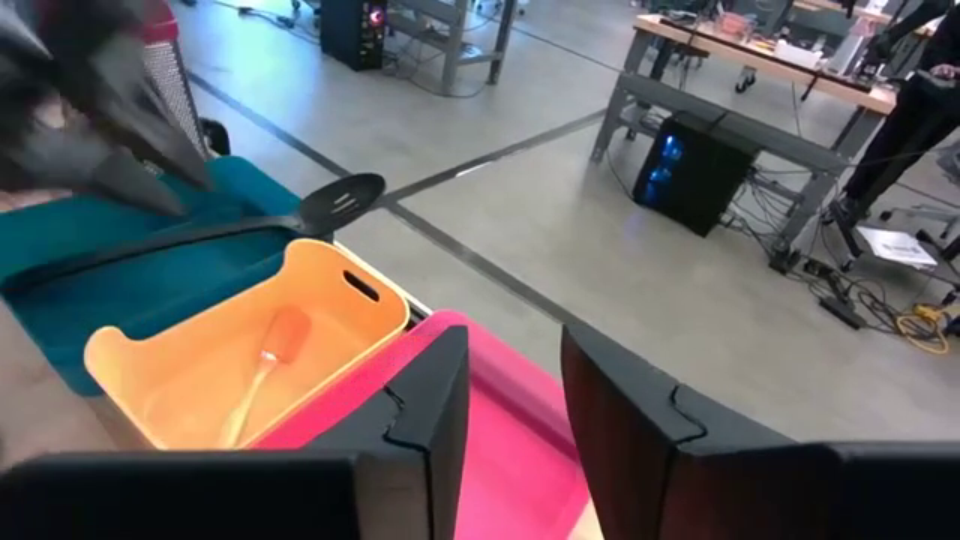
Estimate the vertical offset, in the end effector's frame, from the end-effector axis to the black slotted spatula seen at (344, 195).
5.4 centimeters down.
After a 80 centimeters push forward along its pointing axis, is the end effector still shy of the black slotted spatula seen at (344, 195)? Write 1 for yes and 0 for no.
0
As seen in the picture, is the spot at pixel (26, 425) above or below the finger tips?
Below.
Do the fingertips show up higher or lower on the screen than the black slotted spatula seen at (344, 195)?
Lower.
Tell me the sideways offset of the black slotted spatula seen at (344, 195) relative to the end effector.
15.0 centimeters to the left.
